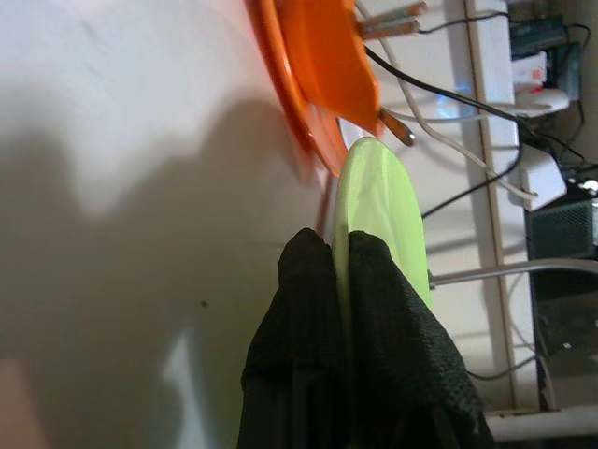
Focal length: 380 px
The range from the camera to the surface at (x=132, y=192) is 10.3 centimeters.
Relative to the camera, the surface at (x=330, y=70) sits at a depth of 27.6 centimeters.
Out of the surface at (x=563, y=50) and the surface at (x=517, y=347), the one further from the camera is the surface at (x=517, y=347).
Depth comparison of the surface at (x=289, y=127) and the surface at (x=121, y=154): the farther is the surface at (x=289, y=127).
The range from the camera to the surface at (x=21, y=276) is 7.2 centimeters.
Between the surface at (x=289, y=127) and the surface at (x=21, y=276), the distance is 22.4 centimeters.
